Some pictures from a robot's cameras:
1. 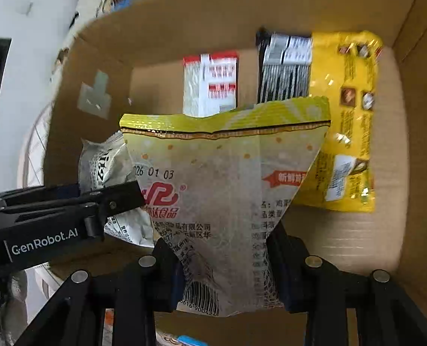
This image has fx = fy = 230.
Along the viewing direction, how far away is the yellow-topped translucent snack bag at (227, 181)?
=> 8.7 cm.
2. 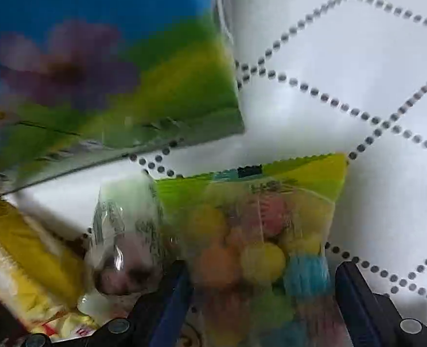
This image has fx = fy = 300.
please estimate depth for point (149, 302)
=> 8.8 cm.
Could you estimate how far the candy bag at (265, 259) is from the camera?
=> 9.7 cm.
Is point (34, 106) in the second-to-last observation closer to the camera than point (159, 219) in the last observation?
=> No.
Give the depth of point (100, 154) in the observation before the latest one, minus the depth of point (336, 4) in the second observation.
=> 4.7 cm.
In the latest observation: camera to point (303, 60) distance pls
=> 10.7 cm.
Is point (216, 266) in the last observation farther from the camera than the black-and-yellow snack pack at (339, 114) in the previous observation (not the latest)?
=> No.
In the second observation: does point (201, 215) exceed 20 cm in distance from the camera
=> No.
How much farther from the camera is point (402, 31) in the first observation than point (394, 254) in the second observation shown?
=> 3.2 cm.
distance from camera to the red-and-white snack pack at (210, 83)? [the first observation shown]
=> 21.6 cm.
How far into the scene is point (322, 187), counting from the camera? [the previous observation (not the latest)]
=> 16.1 cm.
